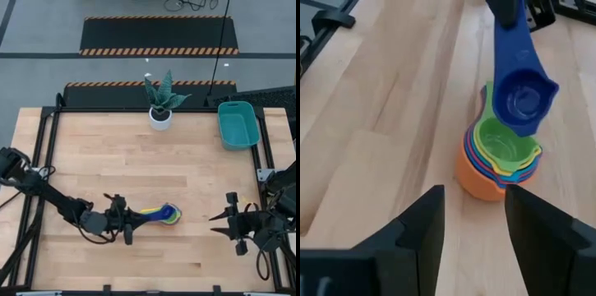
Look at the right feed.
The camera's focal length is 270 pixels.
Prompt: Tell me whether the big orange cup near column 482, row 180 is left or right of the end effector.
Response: Right, no doubt.

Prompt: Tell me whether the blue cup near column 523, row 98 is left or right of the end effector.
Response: Right, no doubt.

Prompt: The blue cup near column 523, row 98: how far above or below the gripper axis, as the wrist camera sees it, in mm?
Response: Go 16 millimeters up.

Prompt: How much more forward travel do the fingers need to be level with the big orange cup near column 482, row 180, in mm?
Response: That'd be 136 millimeters.

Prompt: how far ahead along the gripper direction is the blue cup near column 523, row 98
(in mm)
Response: Approx. 139 millimeters.

